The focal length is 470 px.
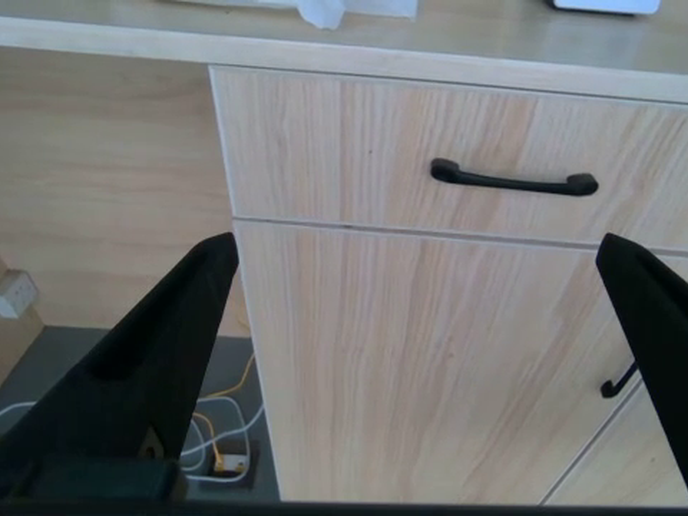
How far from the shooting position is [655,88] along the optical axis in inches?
10.95

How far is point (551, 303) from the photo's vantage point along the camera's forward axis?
0.416 meters

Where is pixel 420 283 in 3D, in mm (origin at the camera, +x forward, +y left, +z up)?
(412, -67, -22)

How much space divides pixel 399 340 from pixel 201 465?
0.832 m

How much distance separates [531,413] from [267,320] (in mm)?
333

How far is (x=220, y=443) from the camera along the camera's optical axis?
3.732 ft

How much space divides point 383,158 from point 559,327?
247mm

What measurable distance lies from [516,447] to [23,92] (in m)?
1.016

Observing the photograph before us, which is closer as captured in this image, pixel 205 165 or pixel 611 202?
pixel 611 202

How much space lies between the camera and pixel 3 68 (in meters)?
0.899

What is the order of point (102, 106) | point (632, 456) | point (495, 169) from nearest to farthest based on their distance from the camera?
1. point (495, 169)
2. point (632, 456)
3. point (102, 106)

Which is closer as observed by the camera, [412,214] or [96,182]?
[412,214]

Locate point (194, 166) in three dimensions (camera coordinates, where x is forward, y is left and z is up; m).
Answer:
(0.989, 0.293, 0.179)

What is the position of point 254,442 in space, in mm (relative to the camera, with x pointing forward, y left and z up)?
(1135, 204, -428)

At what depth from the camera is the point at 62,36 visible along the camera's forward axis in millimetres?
297

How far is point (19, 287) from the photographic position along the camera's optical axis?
1.211 metres

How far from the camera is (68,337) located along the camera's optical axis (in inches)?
52.83

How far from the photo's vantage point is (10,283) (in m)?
1.202

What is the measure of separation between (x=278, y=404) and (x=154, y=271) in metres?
0.736

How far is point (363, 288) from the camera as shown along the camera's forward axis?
1.391 ft

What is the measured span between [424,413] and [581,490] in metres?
0.349

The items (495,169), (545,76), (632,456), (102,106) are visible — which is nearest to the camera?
(545,76)
